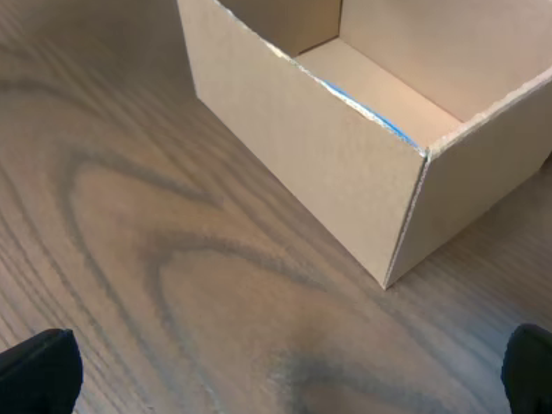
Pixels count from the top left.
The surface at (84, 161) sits 29.1 cm from the camera.
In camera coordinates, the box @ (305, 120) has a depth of 21.2 cm.
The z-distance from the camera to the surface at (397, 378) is 20.5 cm.
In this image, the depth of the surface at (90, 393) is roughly 20.5 cm.
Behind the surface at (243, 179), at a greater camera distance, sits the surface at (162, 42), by 9.2 cm.
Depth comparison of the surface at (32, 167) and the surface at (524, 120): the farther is the surface at (32, 167).
